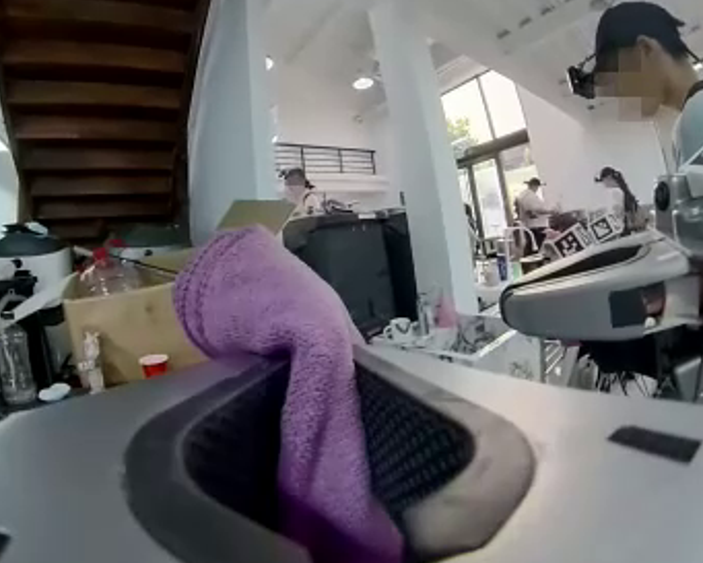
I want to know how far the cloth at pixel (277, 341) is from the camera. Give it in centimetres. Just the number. 9.6
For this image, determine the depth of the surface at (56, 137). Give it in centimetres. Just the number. 140.6
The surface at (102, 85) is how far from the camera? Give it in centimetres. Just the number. 136.9
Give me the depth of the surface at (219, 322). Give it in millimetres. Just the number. 103
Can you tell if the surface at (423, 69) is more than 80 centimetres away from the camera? Yes
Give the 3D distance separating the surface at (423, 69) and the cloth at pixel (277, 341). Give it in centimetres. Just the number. 188.4
